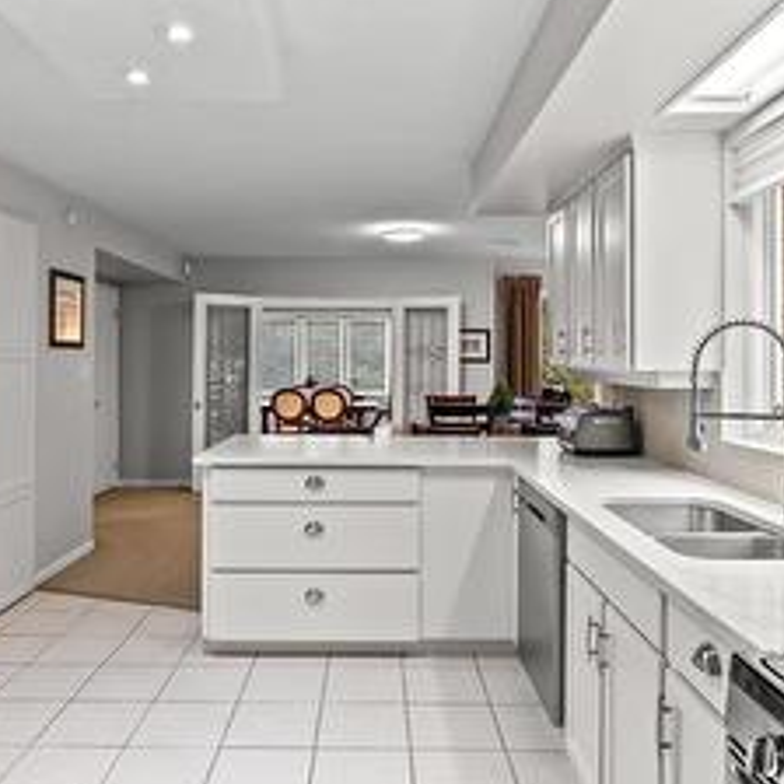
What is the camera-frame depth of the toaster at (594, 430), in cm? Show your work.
Edges: (557, 432), (641, 431)
Real size across the view ~ 36.9 cm
Apparent size = sqrt((641 - 557)**2 + (432 - 431)**2) = 84 px
Focal length ~ 970 px
Distance from the camera = focal length * real size / apparent size = 970 * 36.9 / 84 = 426.1 cm
